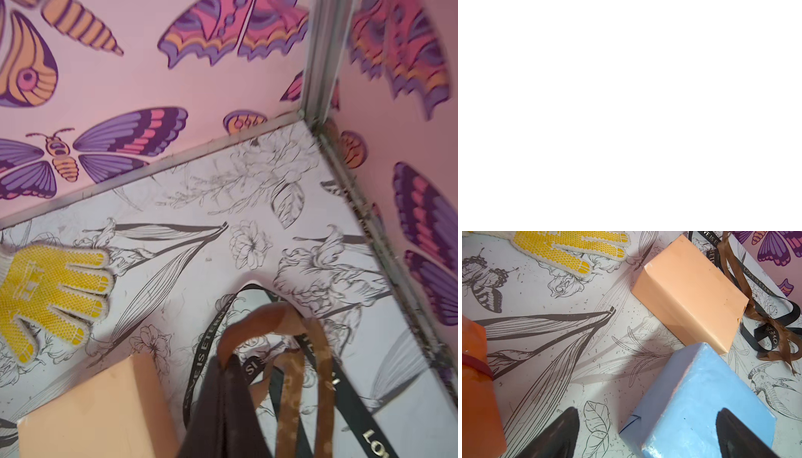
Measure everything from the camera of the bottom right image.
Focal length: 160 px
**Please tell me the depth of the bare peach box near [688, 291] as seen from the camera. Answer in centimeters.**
24.9 cm

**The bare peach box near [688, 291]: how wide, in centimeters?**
16.6 cm

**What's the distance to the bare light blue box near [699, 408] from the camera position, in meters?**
0.170 m

